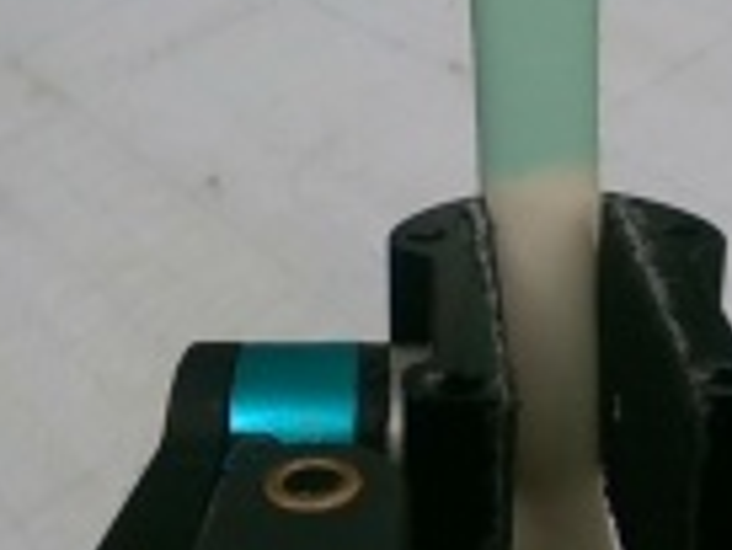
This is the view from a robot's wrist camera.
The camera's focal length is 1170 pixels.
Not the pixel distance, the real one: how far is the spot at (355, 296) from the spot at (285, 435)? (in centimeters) 33 cm
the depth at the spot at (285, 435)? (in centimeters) 8 cm
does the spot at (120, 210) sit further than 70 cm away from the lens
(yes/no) no
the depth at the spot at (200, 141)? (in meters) 0.50 m
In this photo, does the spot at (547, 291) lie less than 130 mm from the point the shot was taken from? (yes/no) yes
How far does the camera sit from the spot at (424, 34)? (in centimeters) 54 cm
